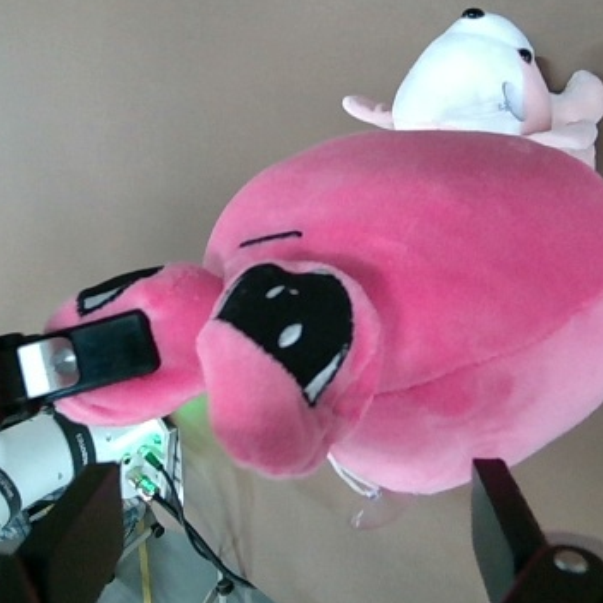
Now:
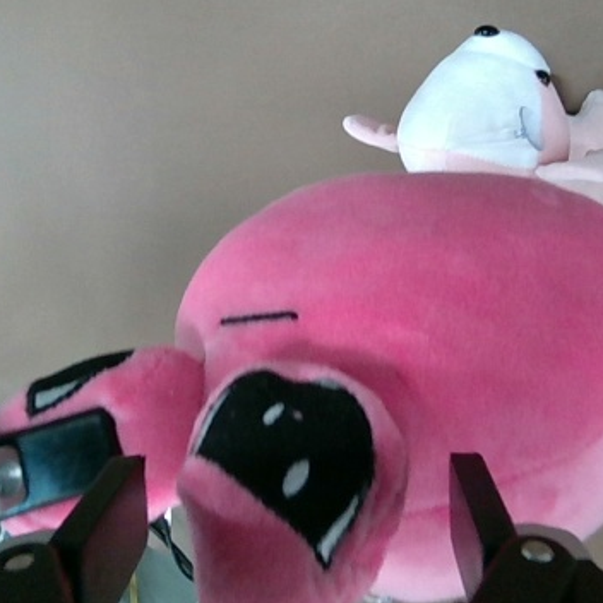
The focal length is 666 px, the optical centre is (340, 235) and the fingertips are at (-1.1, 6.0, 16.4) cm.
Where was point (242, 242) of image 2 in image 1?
[260, 182]
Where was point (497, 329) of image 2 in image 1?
[465, 243]
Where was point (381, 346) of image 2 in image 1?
[368, 254]
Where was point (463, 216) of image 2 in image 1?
[446, 158]
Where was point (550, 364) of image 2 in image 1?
[509, 272]
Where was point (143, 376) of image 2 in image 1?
[172, 284]
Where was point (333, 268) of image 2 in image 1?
[333, 196]
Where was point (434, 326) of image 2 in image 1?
[412, 239]
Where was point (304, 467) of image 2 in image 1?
[297, 328]
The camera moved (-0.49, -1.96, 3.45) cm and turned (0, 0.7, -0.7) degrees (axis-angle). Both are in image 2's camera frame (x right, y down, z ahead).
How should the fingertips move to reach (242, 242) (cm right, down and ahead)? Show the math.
Match in image 1: (260, 182)
Lens distortion: small
Corrected for the turn = (260, 182) rotated by (0, -0.7, 0.7) degrees = (252, 181)
Parallax in y = 181 - 242 = -61 px
Pixels from centre = 181 - 235 = -54 px
Depth = (focal length × move down - pixels from centre × move ahead) / parallax = (666 × (-1.96) - (-54) × 3.45) / (-61) = (-1305.36 - (-186.3)) / (-61) = -1119.06 / (-61) = 18.3 cm
Right of the camera = (x - centre x) × depth / focal length = (242 - 340) × 18.3 / 666 = -2.7 cm
Down from the camera = (y - centre y) × depth / focal length = (242 - 235) × 18.3 / 666 = 0.2 cm
From the fingertips = (right, down, depth) - fingertips = (-2.7, 0.2, 18.3) - (-1.1, 6.0, 16.4) = (-1.6, -5.8, 1.9) cm
Between the fingers? no
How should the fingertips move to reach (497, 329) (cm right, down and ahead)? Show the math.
Match in image 1: (465, 243)
Lens distortion: small
Corrected for the turn = (465, 243) rotated by (0, -0.7, 0.7) degrees = (456, 244)
Parallax in y = 244 - 329 = -85 px
Pixels from centre = 244 - 235 = 9 px
Depth = (focal length × move down - pixels from centre × move ahead) / parallax = (666 × (-1.96) - 9 × 3.45) / (-85) = (-1305.36 - 31.05) / (-85) = -1336.41 / (-85) = 15.7 cm
Right of the camera = (x - centre x) × depth / focal length = (497 - 340) × 15.7 / 666 = 3.7 cm
Down from the camera = (y - centre y) × depth / focal length = (329 - 235) × 15.7 / 666 = 2.2 cm
From the fingertips = (right, down, depth) - fingertips = (3.7, 2.2, 15.7) - (-1.1, 6.0, 16.4) = (4.8, -3.8, -0.7) cm
Between the fingers? no
